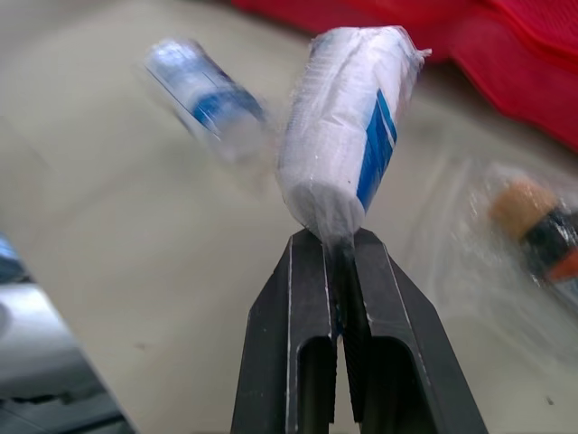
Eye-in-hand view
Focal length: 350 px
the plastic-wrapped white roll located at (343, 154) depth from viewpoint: 7.8 centimeters
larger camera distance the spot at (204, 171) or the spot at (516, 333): The spot at (204, 171)
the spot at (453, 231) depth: 12.2 centimeters
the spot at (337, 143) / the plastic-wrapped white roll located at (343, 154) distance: 0.3 centimeters
